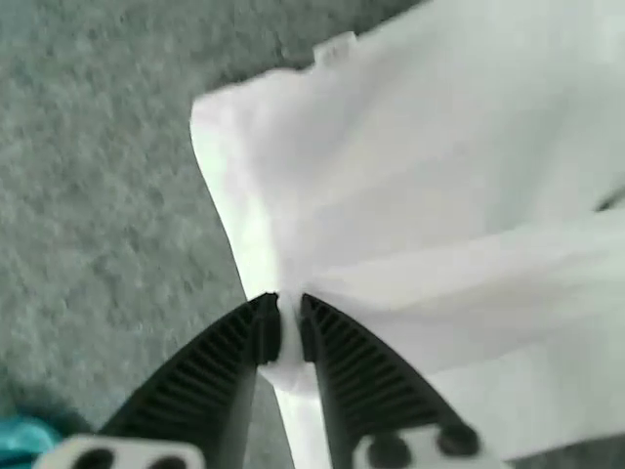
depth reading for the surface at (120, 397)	190 mm.
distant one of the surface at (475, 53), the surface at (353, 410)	The surface at (475, 53).
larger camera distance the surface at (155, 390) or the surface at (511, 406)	The surface at (511, 406).
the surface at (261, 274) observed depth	168 mm.
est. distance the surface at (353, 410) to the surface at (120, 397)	140 mm.
